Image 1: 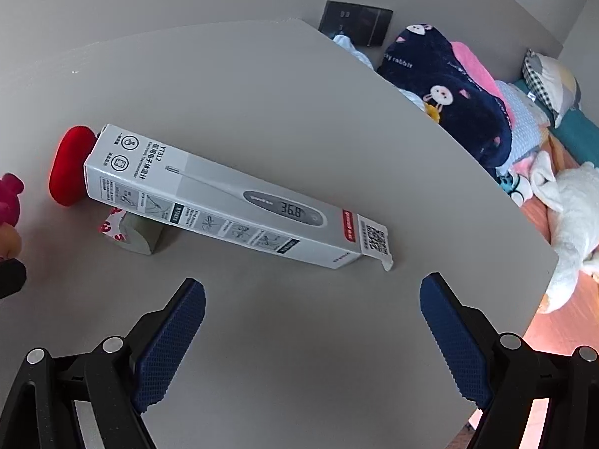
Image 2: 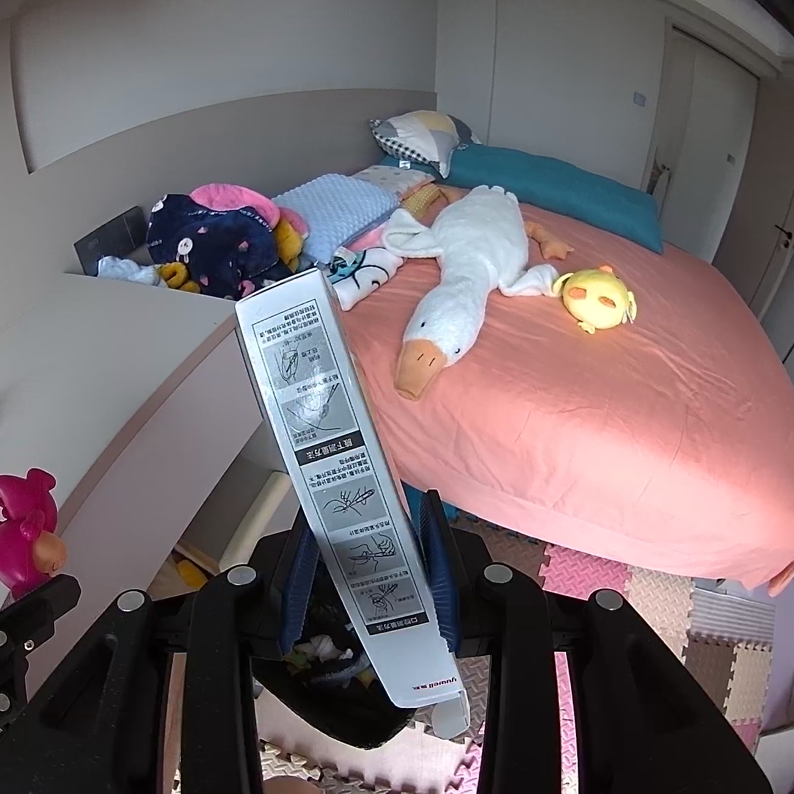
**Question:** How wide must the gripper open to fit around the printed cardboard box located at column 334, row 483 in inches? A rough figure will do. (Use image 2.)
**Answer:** roughly 1 inch

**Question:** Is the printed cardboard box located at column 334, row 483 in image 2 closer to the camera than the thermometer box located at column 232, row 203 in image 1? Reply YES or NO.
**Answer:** YES

